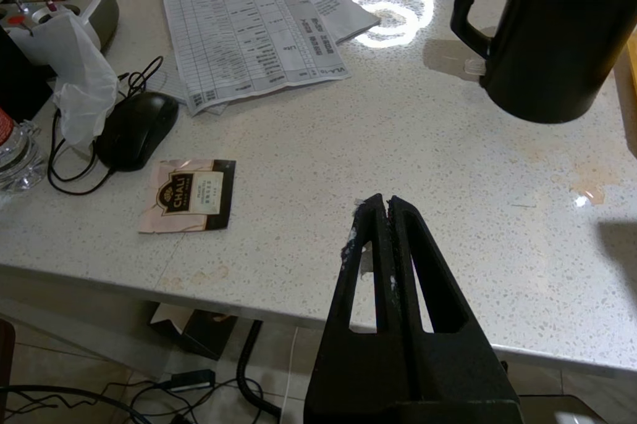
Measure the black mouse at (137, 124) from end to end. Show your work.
Real size ≈ 10.7 cm
Edges: (107, 167), (160, 93)
Size in the image = √((160 - 107)² + (167 - 93)²) = 91 px
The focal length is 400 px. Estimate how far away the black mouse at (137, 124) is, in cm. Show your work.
Depth = focal length × real size / size in the image = 400 × 10.7 / 91 = 47.0 cm
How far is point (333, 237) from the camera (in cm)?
39.1
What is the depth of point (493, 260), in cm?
37.6
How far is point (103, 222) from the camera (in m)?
0.410
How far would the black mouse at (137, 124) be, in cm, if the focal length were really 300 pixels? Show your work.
Depth = focal length × real size / size in the image = 300 × 10.7 / 91 = 35.3 cm
